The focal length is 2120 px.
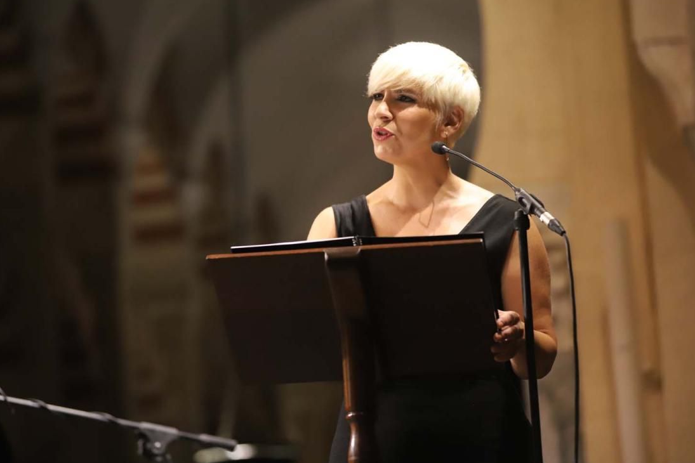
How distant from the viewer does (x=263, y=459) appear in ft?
45.4

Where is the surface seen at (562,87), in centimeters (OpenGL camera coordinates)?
(104, 70, -1031)

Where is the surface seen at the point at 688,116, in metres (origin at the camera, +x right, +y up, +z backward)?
(1.47, 0.50, -9.17)

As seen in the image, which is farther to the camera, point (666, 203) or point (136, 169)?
point (136, 169)

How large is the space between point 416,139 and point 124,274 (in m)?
9.30

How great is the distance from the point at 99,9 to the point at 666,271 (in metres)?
6.42

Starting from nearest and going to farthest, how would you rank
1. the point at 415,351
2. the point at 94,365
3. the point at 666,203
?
1. the point at 415,351
2. the point at 666,203
3. the point at 94,365

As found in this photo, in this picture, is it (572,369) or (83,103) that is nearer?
(572,369)

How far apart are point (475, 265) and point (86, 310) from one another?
385 inches

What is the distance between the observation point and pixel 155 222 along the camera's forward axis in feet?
47.3

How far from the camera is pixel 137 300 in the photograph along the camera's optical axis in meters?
14.3

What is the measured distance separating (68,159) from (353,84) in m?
2.00

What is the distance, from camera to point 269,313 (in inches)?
188

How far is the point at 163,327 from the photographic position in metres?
14.3

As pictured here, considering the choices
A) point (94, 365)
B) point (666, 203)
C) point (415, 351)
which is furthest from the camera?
point (94, 365)

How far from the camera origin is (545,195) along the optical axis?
10204 mm

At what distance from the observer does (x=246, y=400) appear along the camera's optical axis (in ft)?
46.9

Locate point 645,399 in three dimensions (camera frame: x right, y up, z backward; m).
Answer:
(1.32, -0.75, -9.43)

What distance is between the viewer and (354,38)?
47.4 ft

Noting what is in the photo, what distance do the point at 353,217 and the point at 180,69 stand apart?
9695 millimetres

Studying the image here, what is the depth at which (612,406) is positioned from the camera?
9.66m

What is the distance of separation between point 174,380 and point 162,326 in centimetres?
43

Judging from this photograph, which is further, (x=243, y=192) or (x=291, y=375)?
(x=243, y=192)
